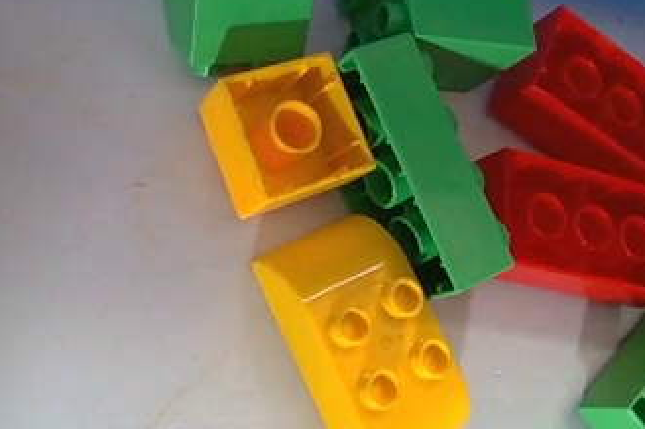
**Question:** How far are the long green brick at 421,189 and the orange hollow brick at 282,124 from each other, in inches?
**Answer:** about 1.5 inches

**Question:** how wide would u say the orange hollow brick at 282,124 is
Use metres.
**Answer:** about 0.036 metres

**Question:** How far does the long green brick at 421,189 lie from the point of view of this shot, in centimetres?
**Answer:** about 18.4 centimetres

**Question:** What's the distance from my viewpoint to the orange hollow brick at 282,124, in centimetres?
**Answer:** about 18.9 centimetres

